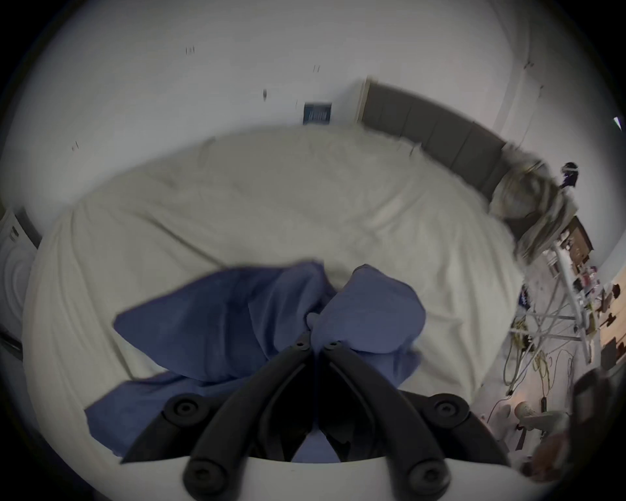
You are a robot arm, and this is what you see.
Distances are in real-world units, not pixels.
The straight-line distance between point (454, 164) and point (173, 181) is 1.00 metres.
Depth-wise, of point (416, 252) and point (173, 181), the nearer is point (416, 252).
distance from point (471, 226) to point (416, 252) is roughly 0.29 metres
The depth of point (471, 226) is 0.42 metres.
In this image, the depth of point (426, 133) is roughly 0.62 metres.
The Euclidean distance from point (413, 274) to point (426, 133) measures 0.71 metres.
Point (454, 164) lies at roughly 0.56 metres from the camera.
